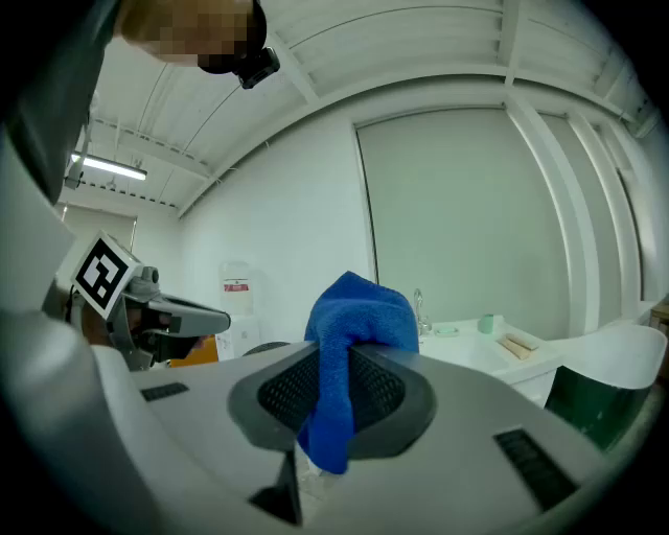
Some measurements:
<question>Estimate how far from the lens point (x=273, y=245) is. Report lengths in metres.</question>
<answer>1.33m.</answer>
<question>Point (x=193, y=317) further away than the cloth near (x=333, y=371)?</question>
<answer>Yes.</answer>
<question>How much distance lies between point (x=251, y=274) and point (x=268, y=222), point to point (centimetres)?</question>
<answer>52cm.</answer>
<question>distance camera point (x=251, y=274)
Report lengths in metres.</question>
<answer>1.39m.</answer>
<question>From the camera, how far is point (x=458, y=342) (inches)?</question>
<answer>24in.</answer>
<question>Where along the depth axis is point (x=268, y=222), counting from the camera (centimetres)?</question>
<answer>140cm.</answer>
